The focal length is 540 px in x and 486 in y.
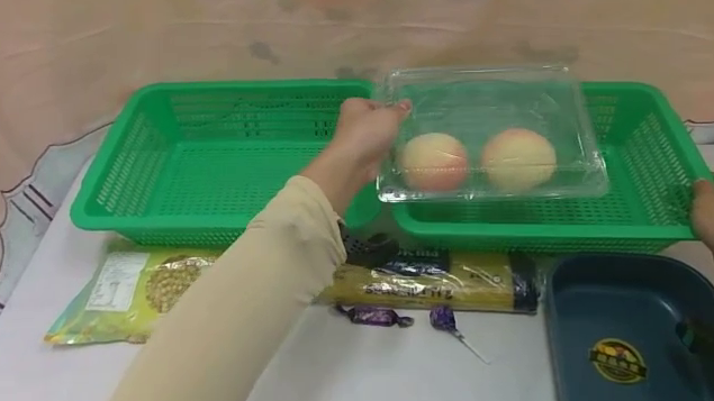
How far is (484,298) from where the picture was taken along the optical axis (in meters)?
0.606

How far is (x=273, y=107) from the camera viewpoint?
2.509 ft

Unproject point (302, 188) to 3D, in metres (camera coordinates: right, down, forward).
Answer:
(-0.043, -0.011, 0.432)

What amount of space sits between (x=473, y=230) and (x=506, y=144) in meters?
0.147

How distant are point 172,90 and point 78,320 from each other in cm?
33.9

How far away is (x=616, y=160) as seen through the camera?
0.743m

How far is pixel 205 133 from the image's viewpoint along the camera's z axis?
2.610ft

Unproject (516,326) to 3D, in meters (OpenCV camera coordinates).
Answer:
(0.172, 0.147, 0.600)

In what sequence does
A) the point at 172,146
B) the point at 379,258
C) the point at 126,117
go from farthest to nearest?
the point at 172,146 > the point at 126,117 > the point at 379,258

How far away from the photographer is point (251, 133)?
2.614ft

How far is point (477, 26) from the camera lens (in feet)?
2.088

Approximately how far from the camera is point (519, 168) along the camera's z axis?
53.8 centimetres

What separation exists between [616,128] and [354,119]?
421 mm

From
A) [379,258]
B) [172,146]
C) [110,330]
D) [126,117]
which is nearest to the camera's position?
[379,258]

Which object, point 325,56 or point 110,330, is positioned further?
point 325,56

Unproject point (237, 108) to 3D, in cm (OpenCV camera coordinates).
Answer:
(-17.5, -14.9, 77.2)

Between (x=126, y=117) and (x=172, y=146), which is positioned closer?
(x=126, y=117)

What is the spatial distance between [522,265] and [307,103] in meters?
0.375

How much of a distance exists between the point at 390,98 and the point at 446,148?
8.4 cm

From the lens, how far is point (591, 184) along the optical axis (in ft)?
1.739

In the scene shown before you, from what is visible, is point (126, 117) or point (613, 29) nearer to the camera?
point (613, 29)

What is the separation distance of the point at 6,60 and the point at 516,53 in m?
0.610

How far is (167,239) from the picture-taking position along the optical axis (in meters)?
0.664
